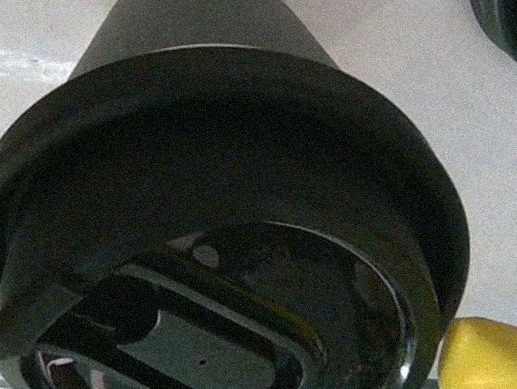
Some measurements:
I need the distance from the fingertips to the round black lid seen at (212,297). 1.7 cm.
